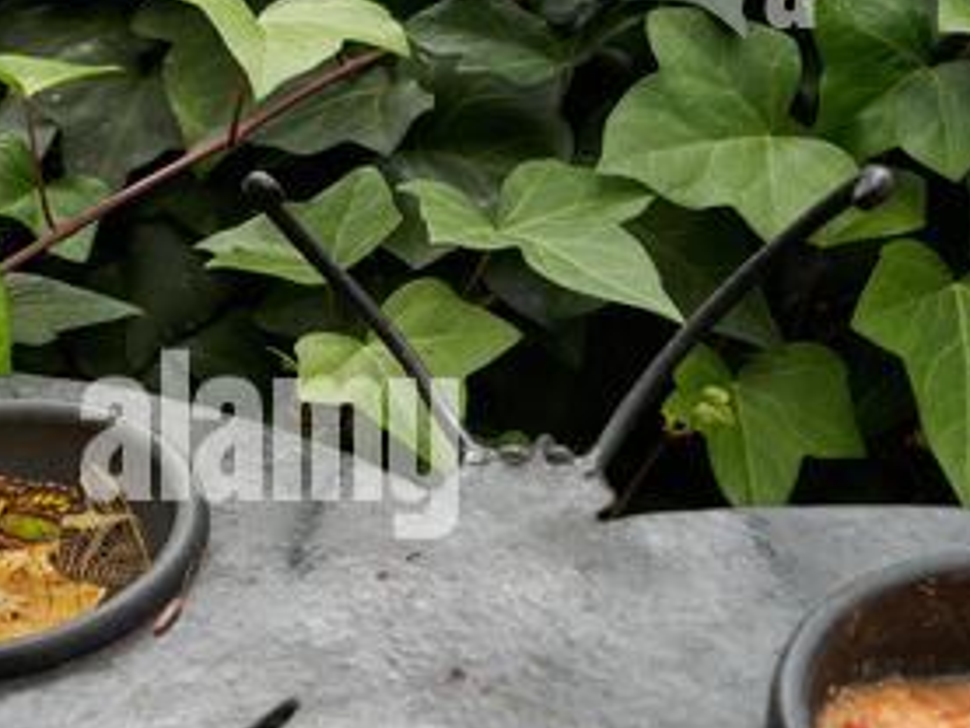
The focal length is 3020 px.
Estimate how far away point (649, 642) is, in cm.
73.9
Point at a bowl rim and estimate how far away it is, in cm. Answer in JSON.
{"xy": [40, 642], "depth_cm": 73.8}
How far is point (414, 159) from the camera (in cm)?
100.6
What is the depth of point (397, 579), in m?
0.764
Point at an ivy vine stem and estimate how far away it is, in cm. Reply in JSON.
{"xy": [29, 250], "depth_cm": 92.8}
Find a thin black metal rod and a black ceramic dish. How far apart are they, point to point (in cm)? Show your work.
Thin black metal rod: pixel (726, 302), depth ~ 77.6 cm
Black ceramic dish: pixel (1, 449), depth ~ 83.2 cm
Difference across the image ~ 19.5 cm
Depth difference = 83.2 - 77.6 = 5.6 cm
Total distance = sqrt(difference across the image**2 + depth difference**2) = sqrt(19.5**2 + 5.6**2) = 20.3 cm
